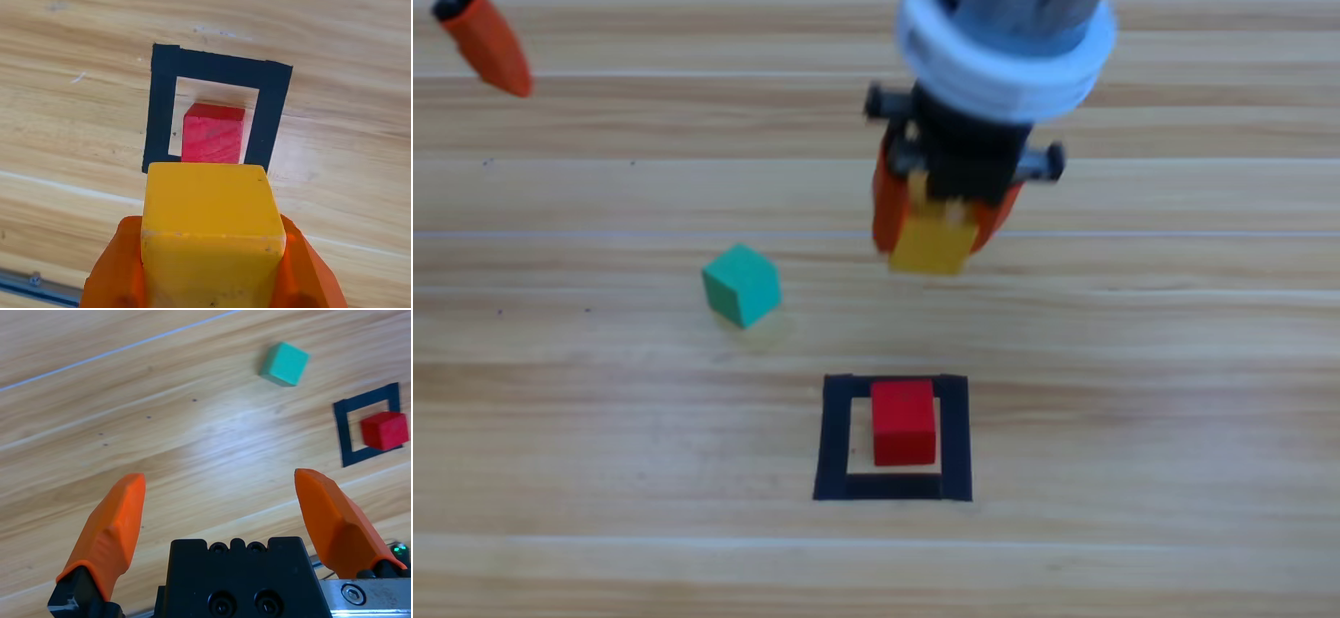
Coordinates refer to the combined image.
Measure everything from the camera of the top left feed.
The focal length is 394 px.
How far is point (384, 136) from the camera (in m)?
0.284
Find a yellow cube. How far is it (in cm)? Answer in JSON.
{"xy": [211, 222], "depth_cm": 12.4}
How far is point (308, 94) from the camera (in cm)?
28.1
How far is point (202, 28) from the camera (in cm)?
27.6
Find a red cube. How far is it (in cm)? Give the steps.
Pixel: (212, 133)
Opposite edges: (183, 131), (242, 135)
Size in pixels = √((242 - 183)² + (135 - 131)²) = 59 px
Actual size ≈ 4.0 cm
Distance = focal length · actual size / size in pixels = 394 · 4.0 / 59 = 26.7 cm
